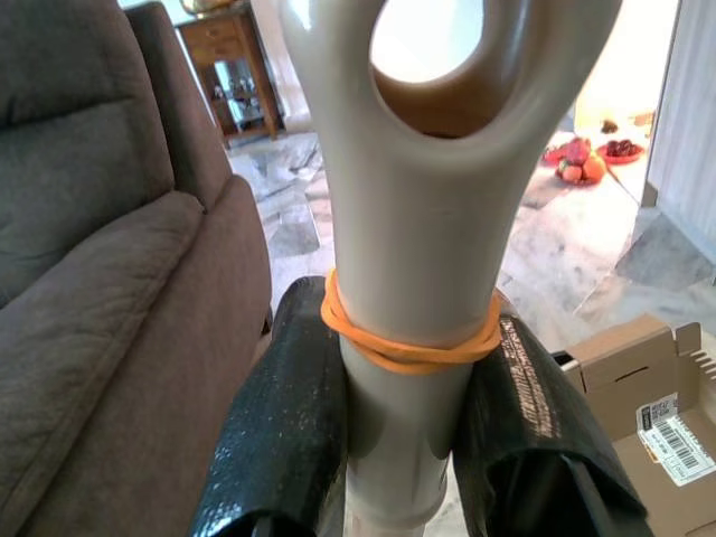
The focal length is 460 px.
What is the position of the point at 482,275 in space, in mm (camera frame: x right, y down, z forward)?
(16, 1, 60)

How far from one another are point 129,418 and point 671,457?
0.63 metres

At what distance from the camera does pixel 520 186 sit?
0.07m

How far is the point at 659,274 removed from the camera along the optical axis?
1156 millimetres

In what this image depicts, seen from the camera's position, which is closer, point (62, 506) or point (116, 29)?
point (62, 506)

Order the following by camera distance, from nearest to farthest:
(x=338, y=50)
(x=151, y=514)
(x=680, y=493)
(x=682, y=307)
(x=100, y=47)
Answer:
(x=338, y=50), (x=680, y=493), (x=151, y=514), (x=100, y=47), (x=682, y=307)

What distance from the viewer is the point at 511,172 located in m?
0.06

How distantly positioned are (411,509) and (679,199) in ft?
4.58

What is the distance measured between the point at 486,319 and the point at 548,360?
21mm

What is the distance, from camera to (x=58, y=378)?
0.50m

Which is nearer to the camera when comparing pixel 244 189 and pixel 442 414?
pixel 442 414

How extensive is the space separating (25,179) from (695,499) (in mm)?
1105

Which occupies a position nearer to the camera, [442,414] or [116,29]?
[442,414]

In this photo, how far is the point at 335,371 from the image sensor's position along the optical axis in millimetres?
67

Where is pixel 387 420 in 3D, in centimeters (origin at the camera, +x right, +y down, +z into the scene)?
(0.4, 2.3, 6.9)

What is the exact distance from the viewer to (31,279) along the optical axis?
0.88 meters

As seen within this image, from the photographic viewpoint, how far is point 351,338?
61mm

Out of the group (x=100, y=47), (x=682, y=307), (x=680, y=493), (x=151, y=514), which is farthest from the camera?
(x=682, y=307)

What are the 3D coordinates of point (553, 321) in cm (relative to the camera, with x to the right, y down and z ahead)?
(46.0, 13.4, 110.3)

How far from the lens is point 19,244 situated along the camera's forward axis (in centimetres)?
86.3

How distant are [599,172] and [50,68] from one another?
151.4cm

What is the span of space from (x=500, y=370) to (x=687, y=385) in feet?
1.77

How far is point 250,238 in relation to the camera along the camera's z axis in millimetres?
1052
